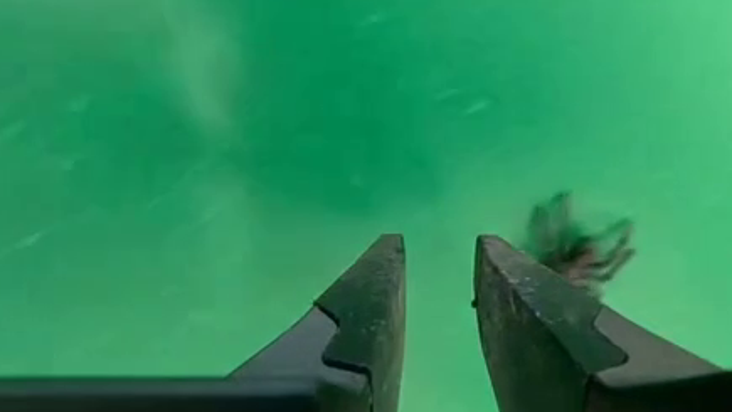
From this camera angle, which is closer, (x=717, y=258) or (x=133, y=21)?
(x=133, y=21)

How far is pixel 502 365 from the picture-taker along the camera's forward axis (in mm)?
88

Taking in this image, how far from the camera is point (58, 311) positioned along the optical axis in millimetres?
126

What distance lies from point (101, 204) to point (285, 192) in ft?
0.124

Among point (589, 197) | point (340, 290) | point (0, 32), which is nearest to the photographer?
point (340, 290)

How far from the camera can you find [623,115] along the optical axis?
120 millimetres

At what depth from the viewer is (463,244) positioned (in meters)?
0.128

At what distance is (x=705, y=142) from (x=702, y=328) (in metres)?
0.054

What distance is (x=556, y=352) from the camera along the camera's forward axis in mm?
67

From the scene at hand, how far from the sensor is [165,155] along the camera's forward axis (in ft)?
0.377

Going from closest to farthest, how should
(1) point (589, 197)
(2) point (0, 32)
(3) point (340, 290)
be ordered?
1. (3) point (340, 290)
2. (2) point (0, 32)
3. (1) point (589, 197)

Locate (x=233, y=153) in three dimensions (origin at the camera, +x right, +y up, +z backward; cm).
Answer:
(-2.8, 1.1, -11.6)

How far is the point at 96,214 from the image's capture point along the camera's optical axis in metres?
0.118

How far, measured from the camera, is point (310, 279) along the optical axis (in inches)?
5.05

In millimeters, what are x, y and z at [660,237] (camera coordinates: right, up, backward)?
(74, -8, -132)

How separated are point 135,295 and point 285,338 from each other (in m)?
0.072

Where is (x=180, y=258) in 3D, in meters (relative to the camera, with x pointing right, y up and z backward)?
(-0.040, -0.011, -0.124)

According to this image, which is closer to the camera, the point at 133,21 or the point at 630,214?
the point at 133,21

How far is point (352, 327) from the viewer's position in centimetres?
7.0

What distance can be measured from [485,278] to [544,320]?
25 millimetres

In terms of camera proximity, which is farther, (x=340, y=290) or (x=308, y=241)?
(x=308, y=241)

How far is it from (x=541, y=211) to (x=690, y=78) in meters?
0.045

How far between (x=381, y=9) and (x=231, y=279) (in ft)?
0.223
